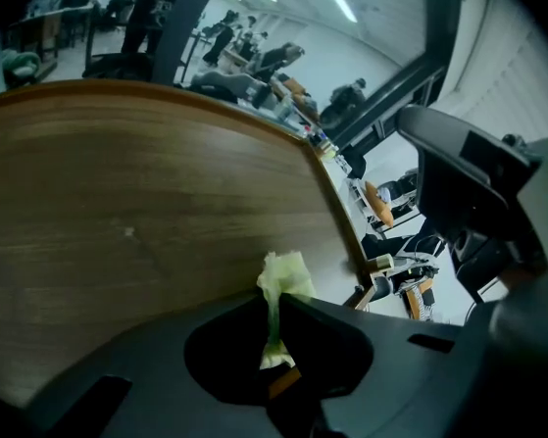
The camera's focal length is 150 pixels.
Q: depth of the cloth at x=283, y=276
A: 10.2 cm
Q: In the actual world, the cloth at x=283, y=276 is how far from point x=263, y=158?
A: 15.0 cm
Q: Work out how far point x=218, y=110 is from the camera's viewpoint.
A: 16.6 cm
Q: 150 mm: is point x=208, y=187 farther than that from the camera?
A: No
